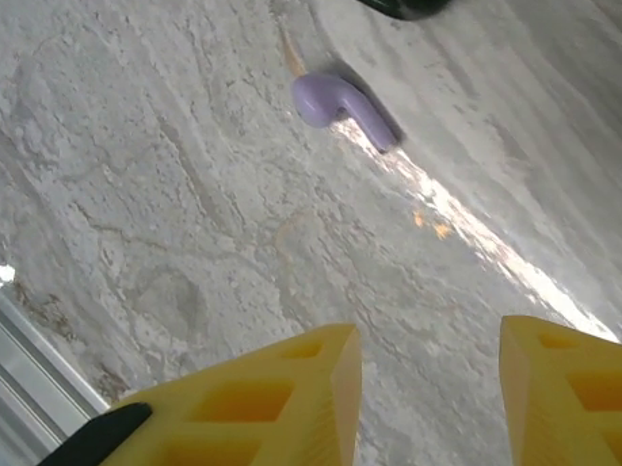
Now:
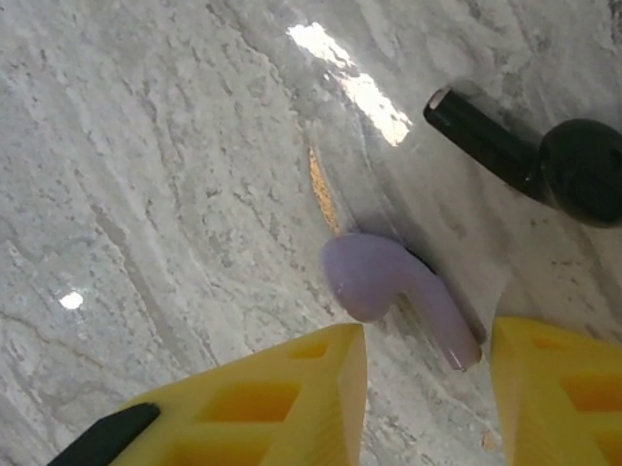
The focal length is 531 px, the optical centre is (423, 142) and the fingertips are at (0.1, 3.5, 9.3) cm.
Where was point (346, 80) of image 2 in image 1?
out of view
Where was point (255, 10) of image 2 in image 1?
out of view
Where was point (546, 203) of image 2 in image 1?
[408, 19]
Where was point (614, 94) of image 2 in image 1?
out of view
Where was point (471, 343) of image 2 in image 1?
[390, 138]
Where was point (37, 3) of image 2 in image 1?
out of view
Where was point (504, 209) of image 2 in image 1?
[393, 39]
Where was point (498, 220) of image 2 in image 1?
[390, 48]
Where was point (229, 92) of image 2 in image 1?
[235, 12]
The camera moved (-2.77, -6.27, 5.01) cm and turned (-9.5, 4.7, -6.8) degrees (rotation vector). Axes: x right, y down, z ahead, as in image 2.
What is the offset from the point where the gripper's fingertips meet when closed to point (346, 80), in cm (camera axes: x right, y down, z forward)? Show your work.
Same point in image 1: out of view, so can't triangulate
Estimated depth ≈ 8.6 cm
Right of the camera = (x − centre x) × depth ÷ focal length = (346 − 423) × 8.6 ÷ 531 = -1.2 cm
Down from the camera = (y − centre y) × depth ÷ focal length = (80 − 142) × 8.6 ÷ 531 = -1.0 cm
Offset = (right, down, depth) − fingertips = (-1.2, -1.0, 8.6) − (0.1, 3.5, 9.3) = (-1.3, -4.5, -0.7) cm
Would closing now pinch that exact spot? no
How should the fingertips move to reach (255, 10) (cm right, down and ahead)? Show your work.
Same point in image 1: out of view, so can't triangulate
Estimated depth ≈ 8.7 cm
Right of the camera = (x − centre x) × depth ÷ focal length = (255 − 423) × 8.7 ÷ 531 = -2.8 cm
Down from the camera = (y − centre y) × depth ÷ focal length = (10 − 142) × 8.7 ÷ 531 = -2.2 cm
Offset = (right, down, depth) − fingertips = (-2.8, -2.2, 8.7) − (0.1, 3.5, 9.3) = (-2.9, -5.7, -0.6) cm
Would closing now pinch that exact spot? no
